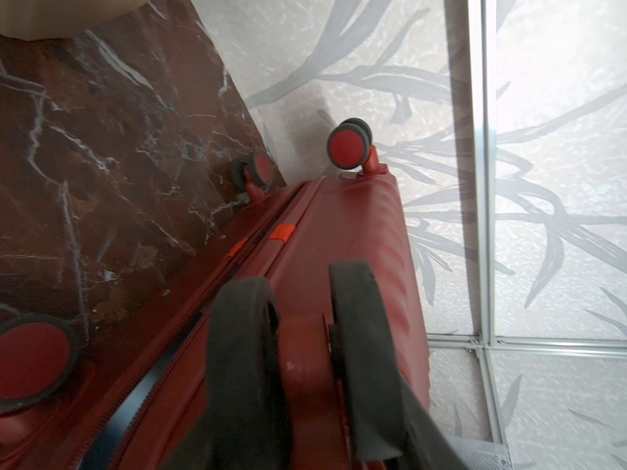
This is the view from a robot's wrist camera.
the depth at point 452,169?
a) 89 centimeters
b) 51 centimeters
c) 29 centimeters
b) 51 centimeters
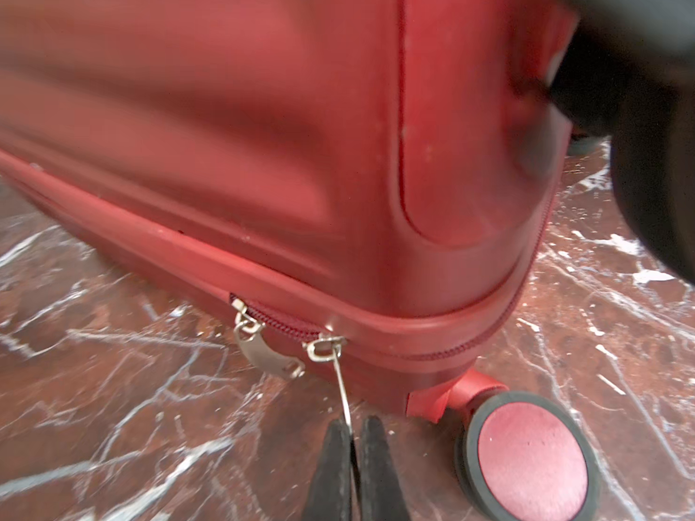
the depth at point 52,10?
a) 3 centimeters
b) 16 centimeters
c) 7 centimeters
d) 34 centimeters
c) 7 centimeters
